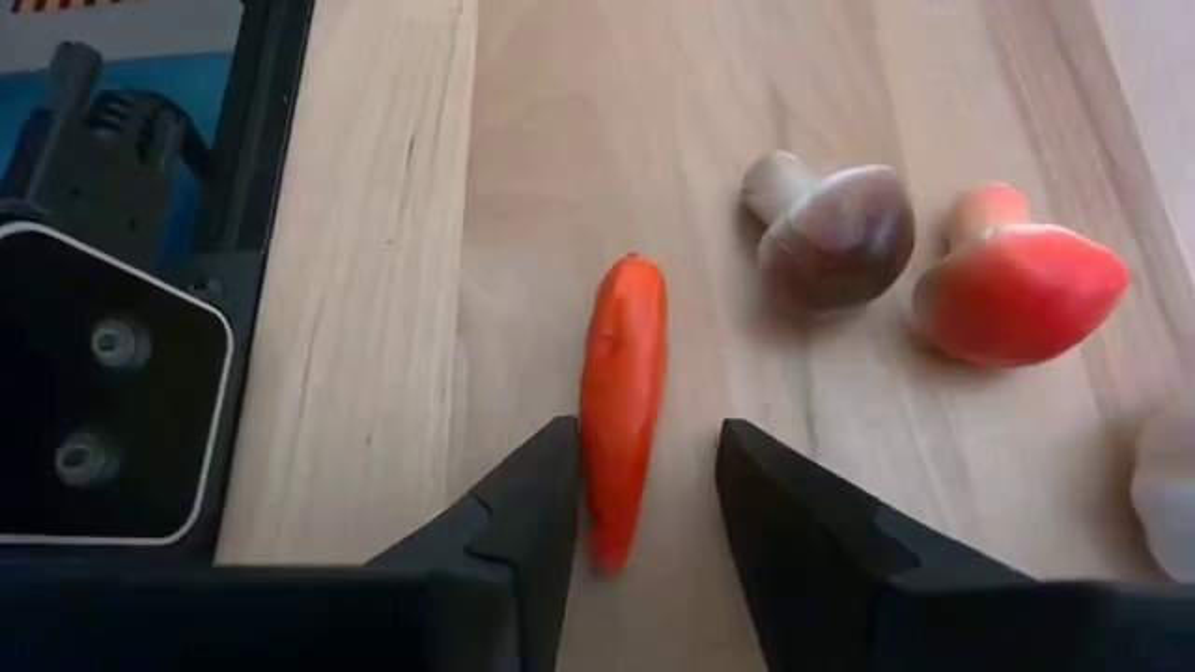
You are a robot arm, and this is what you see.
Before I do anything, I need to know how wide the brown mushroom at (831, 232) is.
about 23 millimetres

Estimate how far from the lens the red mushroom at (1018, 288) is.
about 89 millimetres

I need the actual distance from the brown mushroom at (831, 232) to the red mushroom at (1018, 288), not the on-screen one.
about 28 millimetres

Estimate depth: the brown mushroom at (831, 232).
about 93 millimetres

